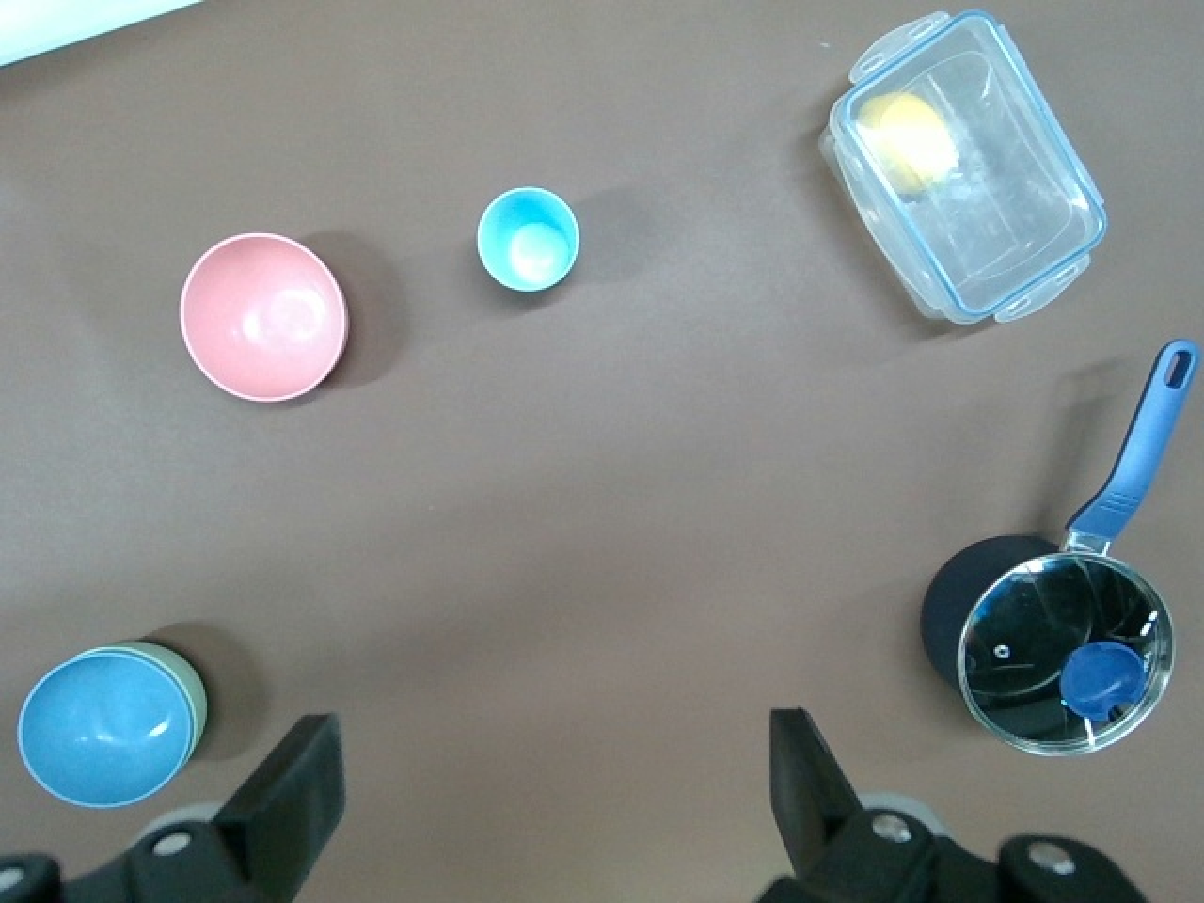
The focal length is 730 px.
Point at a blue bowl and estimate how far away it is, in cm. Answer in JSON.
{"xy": [106, 725], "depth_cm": 64.5}
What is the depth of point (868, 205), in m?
0.575
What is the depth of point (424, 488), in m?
0.657
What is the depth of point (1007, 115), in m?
0.558
